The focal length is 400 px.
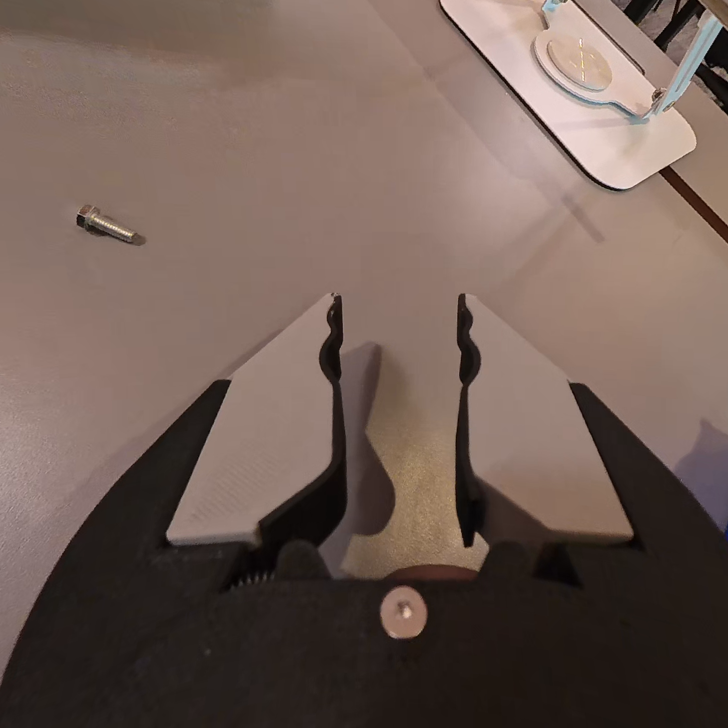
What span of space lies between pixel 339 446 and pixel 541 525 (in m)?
0.038

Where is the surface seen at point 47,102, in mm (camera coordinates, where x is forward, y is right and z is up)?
(196, -146, 124)

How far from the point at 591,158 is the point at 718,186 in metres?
0.144

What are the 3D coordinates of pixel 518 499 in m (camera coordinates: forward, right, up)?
(0.067, 0.027, -0.022)

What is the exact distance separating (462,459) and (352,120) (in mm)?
234

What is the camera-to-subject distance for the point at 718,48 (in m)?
1.218

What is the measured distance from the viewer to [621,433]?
3.01 inches

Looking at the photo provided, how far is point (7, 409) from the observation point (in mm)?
154

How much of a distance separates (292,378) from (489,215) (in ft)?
0.642

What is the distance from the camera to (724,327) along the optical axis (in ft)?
0.830

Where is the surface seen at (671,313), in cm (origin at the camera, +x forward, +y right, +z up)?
(24.5, 20.6, 3.4)

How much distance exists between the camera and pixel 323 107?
0.771 feet

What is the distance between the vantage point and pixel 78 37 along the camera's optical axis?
212mm

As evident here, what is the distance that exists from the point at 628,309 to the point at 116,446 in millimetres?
277

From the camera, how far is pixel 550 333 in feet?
0.714

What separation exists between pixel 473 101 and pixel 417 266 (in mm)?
157

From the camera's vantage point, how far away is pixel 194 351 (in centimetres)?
17.4

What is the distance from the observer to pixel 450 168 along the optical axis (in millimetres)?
243
